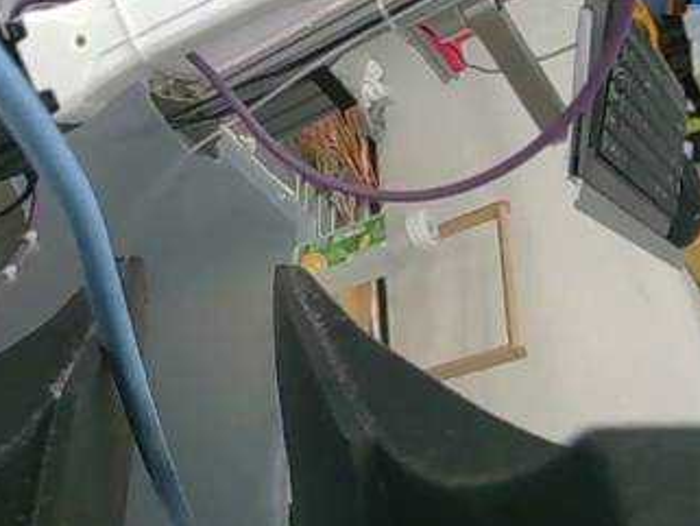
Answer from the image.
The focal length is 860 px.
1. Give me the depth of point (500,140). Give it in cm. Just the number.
307
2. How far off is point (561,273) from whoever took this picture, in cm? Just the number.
269
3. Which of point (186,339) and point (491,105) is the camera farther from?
point (491,105)
